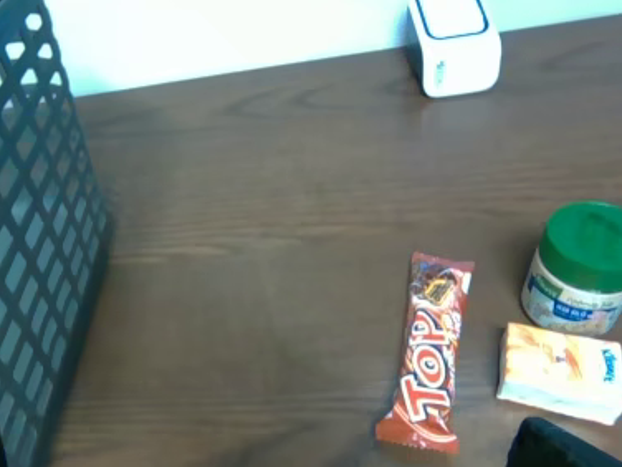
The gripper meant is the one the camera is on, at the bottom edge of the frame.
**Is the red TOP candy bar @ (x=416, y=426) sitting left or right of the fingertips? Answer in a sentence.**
Aligning the TCP with the red TOP candy bar @ (x=416, y=426) requires a shift to the right.

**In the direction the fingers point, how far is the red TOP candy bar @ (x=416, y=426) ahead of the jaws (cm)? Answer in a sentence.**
The approach depth from the fingertips to the red TOP candy bar @ (x=416, y=426) is about 20.5 cm.

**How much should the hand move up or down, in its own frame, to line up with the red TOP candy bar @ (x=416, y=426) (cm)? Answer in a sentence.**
The up/down move of the end effector in its own frame that lines it up with the red TOP candy bar @ (x=416, y=426) is 19.1 cm down.

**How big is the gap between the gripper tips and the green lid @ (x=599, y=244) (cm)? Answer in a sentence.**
The gap between the jaw tips and the green lid @ (x=599, y=244) is about 35.5 cm.

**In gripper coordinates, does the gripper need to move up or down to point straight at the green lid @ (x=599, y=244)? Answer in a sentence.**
In gripper coordinates, pointing straight at the green lid @ (x=599, y=244) requires the gripper to move down.

